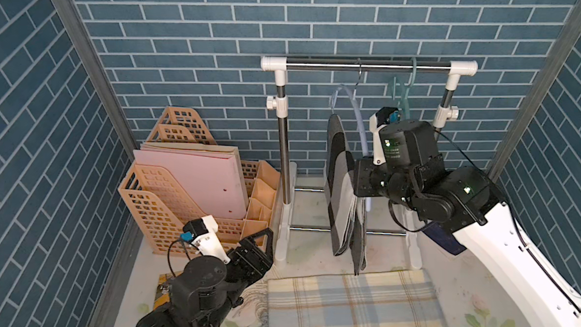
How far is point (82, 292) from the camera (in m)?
0.916
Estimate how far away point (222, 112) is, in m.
1.078
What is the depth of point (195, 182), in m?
0.912
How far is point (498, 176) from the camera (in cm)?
124.8
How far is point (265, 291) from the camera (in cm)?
95.4
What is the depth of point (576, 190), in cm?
88.0
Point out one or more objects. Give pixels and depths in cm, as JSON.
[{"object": "pink file folder", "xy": [214, 185], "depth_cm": 92.3}]
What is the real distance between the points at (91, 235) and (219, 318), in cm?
62.0
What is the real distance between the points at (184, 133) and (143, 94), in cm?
18.3
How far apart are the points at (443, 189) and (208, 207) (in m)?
0.683
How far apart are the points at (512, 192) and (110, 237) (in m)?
1.249
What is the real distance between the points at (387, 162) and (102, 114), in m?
0.880
